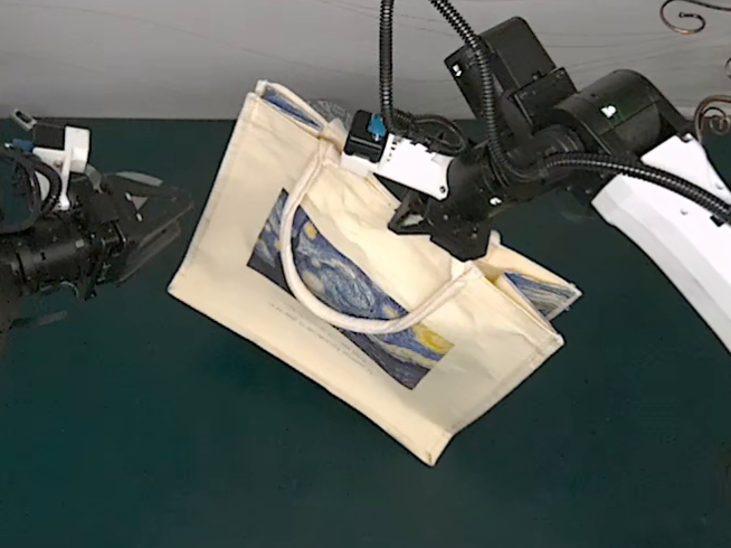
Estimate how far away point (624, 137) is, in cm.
52.1
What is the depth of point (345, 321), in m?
0.812
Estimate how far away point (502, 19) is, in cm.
59.2
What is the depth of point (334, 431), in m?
0.901
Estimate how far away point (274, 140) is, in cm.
78.0
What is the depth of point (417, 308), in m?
0.750
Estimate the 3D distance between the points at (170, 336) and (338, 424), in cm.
21.7
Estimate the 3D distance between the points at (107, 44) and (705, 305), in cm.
89.7
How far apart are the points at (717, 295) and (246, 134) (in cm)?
44.7
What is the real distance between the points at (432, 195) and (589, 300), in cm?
18.2
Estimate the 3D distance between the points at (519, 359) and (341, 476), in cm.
29.1
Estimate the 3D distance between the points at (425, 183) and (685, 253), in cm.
21.7
